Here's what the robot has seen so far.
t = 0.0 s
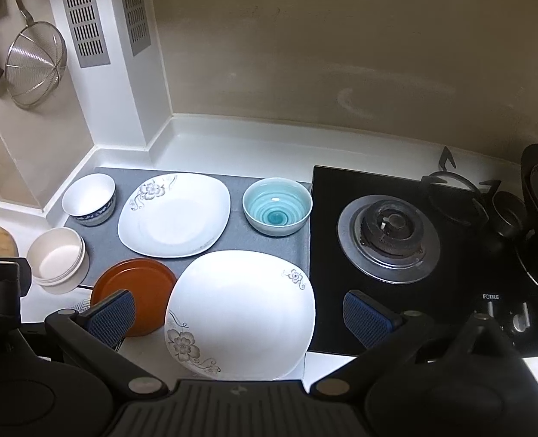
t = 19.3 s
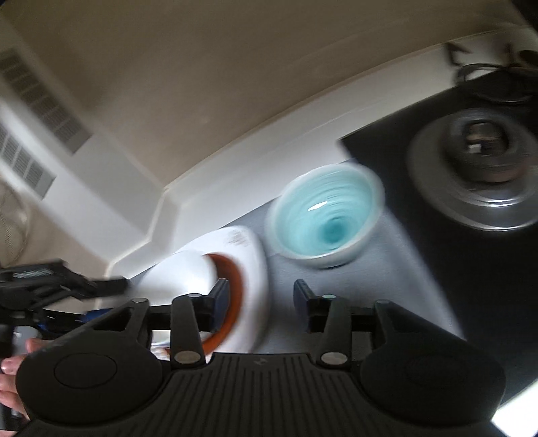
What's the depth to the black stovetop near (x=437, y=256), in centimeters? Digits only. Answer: 19.1
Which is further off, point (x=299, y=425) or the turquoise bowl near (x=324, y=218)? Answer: turquoise bowl near (x=324, y=218)
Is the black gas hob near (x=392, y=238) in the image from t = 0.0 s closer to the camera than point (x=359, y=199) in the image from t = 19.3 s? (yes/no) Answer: No
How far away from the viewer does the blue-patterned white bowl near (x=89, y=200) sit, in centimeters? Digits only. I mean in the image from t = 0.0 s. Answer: 56.1
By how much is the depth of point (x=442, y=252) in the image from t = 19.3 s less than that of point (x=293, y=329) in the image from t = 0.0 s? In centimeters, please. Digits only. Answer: 26.2
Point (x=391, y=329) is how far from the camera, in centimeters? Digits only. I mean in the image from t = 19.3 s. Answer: 6.5
